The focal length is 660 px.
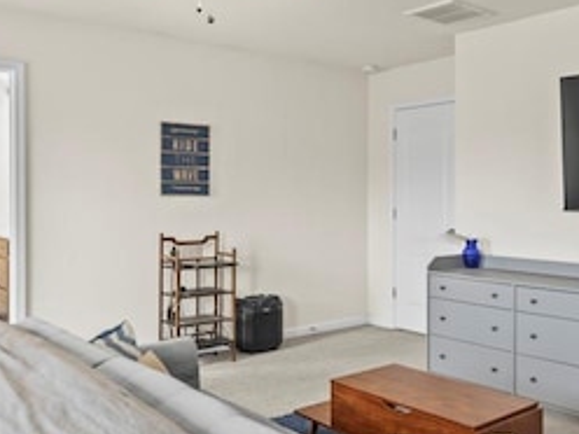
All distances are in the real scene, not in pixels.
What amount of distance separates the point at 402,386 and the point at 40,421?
1902 millimetres

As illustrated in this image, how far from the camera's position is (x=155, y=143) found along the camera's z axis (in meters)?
5.19

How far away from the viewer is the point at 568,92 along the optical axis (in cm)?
396

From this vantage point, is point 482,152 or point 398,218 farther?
point 398,218

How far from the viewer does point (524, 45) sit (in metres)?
4.40

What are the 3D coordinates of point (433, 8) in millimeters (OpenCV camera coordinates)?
(953, -1366, 4173)

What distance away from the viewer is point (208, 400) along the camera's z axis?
1.70 m

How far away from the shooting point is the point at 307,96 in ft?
19.7

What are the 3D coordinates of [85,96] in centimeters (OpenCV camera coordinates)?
(-143, -87, 488)

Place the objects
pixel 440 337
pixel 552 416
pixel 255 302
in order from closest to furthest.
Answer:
pixel 552 416, pixel 440 337, pixel 255 302

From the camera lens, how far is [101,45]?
4.94 m

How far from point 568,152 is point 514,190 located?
57 centimetres

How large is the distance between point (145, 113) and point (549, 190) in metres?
3.03

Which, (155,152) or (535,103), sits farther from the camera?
(155,152)

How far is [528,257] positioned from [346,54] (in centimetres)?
242

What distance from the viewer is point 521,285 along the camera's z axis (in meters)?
3.89

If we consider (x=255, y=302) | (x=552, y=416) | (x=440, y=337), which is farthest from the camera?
(x=255, y=302)

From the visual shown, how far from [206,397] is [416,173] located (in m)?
4.59

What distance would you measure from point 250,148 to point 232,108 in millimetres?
374

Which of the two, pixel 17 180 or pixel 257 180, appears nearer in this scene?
pixel 17 180

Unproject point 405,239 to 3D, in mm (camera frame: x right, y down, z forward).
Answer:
(1114, 205, 6080)

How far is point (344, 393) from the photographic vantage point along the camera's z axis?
10.2 ft

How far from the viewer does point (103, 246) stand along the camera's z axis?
5.00 metres
